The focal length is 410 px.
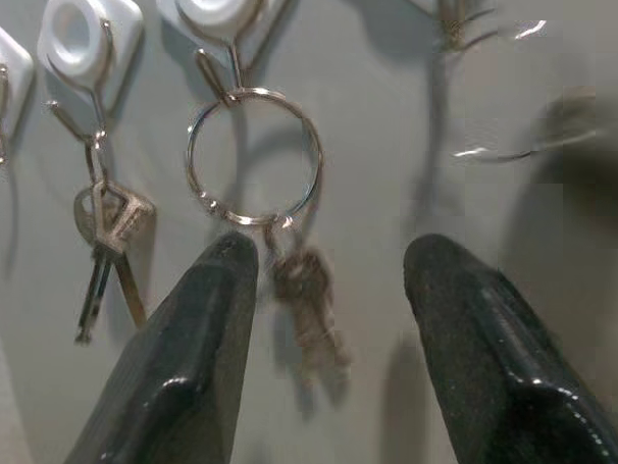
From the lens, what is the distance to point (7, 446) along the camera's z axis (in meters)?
0.245

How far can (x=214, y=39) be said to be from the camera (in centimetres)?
13.1

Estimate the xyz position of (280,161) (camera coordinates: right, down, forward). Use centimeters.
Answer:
(-0.9, -2.3, 13.4)

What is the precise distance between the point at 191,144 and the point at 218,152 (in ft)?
0.040

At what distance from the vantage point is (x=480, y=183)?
0.365 feet

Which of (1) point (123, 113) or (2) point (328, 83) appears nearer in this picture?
(2) point (328, 83)

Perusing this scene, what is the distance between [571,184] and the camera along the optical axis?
10.3cm

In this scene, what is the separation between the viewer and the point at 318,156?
0.129 m

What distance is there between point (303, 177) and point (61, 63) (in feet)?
0.341

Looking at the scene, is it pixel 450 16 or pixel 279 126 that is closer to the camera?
pixel 450 16

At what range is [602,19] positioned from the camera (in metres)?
0.094

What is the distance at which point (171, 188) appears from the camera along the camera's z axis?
6.08 inches

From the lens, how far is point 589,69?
0.316 feet

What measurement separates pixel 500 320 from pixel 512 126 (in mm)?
61

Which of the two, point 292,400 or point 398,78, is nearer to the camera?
point 398,78

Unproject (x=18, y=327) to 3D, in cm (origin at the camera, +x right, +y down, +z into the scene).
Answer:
(-15.4, 5.1, 21.6)

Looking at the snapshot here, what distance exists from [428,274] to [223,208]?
8.2 centimetres

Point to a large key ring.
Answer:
(253, 155)
